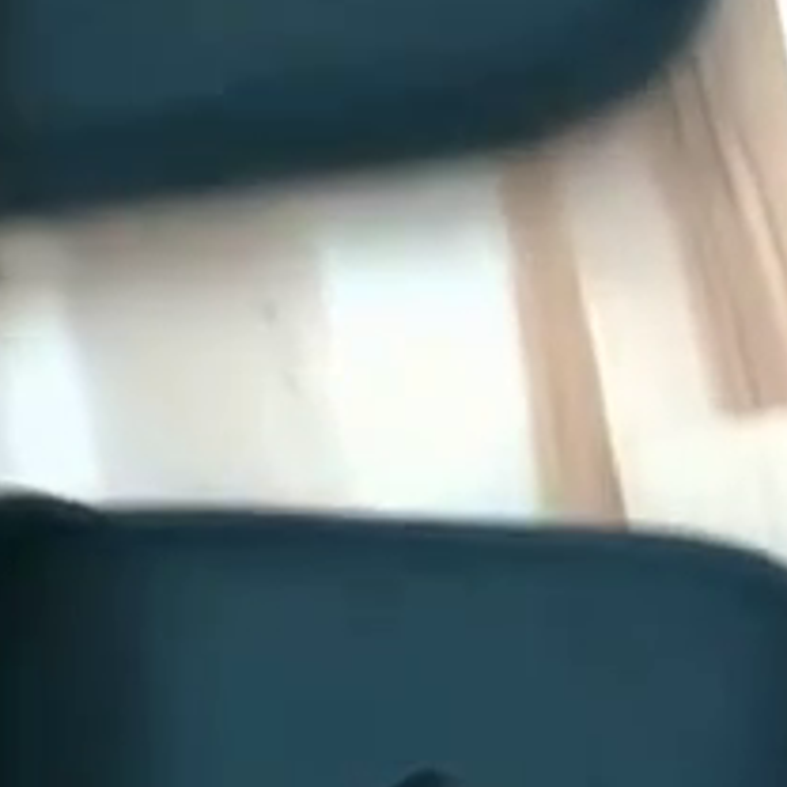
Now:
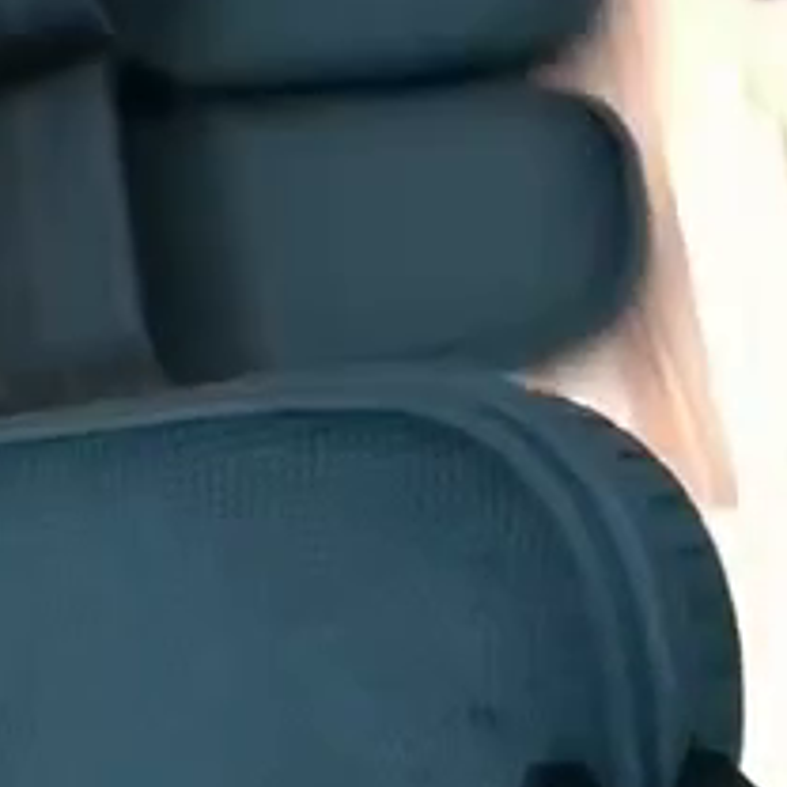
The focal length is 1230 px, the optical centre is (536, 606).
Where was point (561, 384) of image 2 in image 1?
[559, 181]
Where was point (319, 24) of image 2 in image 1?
out of view
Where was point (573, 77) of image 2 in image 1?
out of view
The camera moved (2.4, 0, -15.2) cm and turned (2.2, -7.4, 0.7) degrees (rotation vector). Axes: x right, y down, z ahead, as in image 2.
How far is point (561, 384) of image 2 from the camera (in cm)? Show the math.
In image 1: (559, 181)
Lens distortion: small
With the camera's turn undone = (559, 181) rotated by (-2.2, 7.4, -0.7) degrees = (713, 228)
Parallax in y = 228 − 384 = -156 px
Pixels from centre = 228 − 606 = -378 px
Depth = (focal length × move down − pixels from centre × move ahead) ÷ parallax = (1230 × 0 − (-378) × (-15.2)) ÷ (-156) = (0 − 5745.6) ÷ (-156) = -5745.6 ÷ (-156) = 36.8 cm
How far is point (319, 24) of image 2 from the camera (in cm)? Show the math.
In image 1: out of view, so can't triangulate
Depth by eye ≈ 35.5 cm
